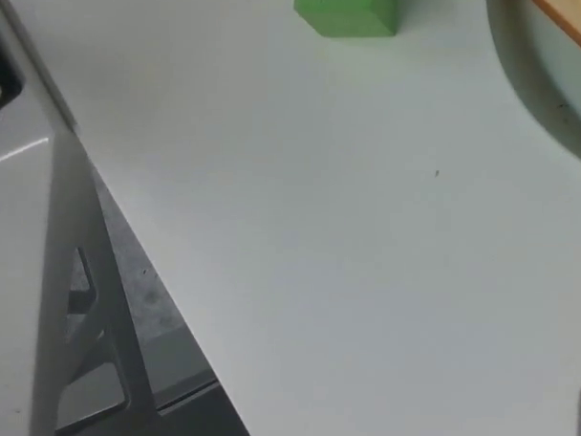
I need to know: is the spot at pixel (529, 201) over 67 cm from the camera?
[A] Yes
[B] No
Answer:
B
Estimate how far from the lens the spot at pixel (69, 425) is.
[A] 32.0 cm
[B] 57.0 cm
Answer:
B
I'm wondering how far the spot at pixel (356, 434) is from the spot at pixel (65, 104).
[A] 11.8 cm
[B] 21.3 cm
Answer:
B
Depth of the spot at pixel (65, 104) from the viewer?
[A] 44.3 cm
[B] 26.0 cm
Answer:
A
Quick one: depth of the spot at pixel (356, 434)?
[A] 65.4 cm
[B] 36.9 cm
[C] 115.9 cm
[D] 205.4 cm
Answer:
B
